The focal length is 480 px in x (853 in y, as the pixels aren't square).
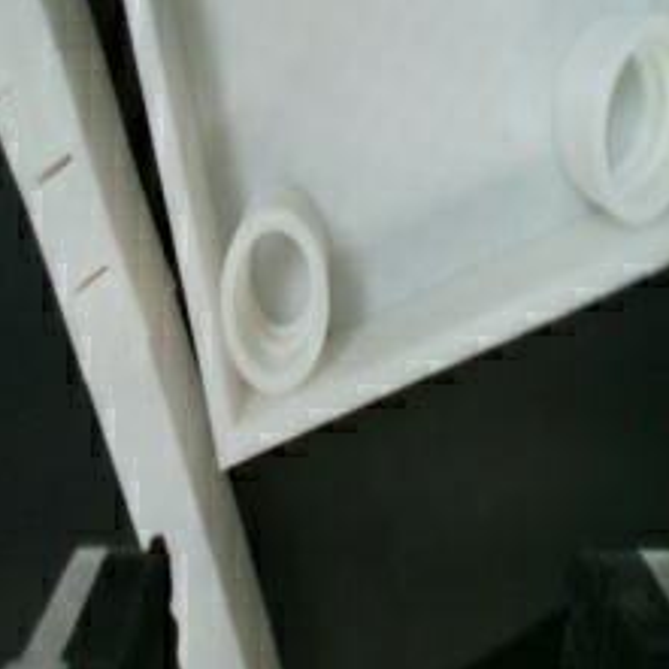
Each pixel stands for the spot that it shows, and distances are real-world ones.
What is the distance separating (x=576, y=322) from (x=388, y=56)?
0.089 meters

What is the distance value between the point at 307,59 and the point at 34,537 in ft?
0.469

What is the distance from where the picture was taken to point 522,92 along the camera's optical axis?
16.1 cm

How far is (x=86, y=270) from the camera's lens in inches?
5.60

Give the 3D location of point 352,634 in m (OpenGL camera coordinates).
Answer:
(0.007, -0.069, -0.198)

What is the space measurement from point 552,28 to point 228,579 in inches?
5.93

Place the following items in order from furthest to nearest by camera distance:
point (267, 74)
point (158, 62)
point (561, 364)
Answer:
1. point (561, 364)
2. point (267, 74)
3. point (158, 62)

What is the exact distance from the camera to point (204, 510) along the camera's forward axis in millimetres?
158

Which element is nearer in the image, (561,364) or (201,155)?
(201,155)

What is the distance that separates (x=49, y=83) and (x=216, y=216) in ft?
0.170

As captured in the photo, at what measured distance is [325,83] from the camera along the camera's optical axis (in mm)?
158

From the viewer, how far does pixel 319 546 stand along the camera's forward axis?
7.46 inches

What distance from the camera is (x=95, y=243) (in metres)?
0.141

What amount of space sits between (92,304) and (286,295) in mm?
60

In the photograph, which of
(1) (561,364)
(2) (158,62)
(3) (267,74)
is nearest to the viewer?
(2) (158,62)

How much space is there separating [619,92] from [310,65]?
10.2cm

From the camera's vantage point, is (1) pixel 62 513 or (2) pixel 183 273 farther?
(1) pixel 62 513

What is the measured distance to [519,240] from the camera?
6.69 inches

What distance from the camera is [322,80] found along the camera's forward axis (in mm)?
158

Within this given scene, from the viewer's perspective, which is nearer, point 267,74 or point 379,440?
point 267,74

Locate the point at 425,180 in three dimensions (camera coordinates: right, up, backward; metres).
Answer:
(0.031, 0.030, -0.165)

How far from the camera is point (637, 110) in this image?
15.6cm

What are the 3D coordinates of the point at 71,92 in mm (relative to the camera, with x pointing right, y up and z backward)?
(-74, 38, -135)
